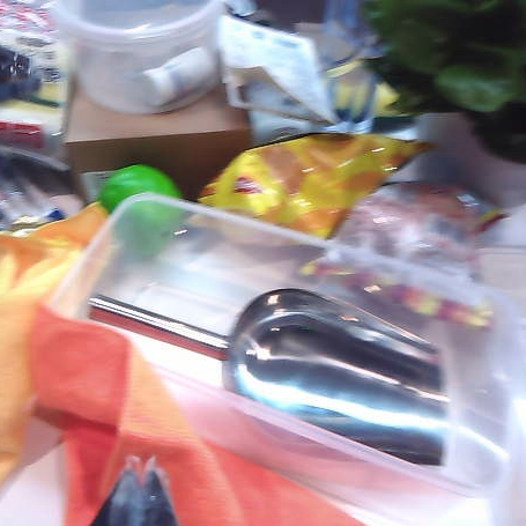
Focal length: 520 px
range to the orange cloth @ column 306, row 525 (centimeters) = 33.6
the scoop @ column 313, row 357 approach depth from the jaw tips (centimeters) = 23.4
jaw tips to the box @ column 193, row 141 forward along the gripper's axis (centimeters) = 41.5
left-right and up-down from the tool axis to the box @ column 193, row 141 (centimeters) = right: 0.7, then down: 6.6
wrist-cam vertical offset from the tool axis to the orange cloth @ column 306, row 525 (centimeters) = down: 22.9
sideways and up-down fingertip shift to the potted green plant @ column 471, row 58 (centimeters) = right: 18.8, then up: 2.3
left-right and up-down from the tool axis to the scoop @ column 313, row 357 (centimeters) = right: 9.7, then down: 16.9
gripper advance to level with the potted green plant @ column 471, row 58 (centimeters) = 30.9
